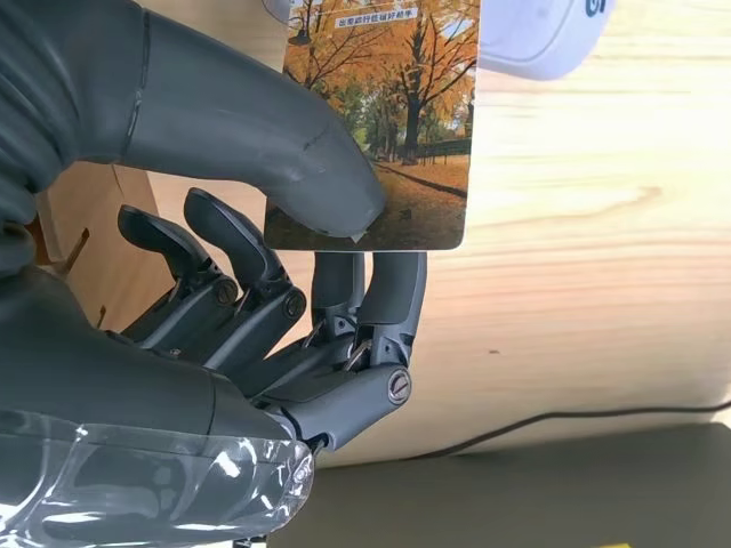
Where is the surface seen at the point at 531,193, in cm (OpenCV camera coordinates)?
(8.8, -4.3, 26.0)

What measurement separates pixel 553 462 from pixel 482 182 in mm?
228

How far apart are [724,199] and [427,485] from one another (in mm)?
262

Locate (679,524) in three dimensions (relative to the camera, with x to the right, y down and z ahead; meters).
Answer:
(0.195, 0.156, 0.299)

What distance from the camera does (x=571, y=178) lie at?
0.26 m

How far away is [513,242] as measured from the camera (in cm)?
27.6

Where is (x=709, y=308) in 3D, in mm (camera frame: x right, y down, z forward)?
(233, 24, 327)

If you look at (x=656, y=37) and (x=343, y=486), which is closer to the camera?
(x=656, y=37)

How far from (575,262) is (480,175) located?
88 mm

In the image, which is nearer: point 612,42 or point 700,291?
point 612,42

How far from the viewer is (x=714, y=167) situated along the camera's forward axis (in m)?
0.26

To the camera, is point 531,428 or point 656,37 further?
point 531,428

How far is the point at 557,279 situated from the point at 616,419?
6.52 inches

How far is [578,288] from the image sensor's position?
11.88 inches

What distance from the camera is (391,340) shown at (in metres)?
0.13

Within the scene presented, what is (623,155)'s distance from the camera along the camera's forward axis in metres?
0.25

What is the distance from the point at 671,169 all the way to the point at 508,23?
0.14m

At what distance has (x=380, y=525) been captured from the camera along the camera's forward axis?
12.40 inches

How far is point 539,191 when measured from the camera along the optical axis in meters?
0.26

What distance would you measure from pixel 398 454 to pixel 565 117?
0.27 meters

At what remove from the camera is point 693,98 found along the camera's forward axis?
24.1 cm
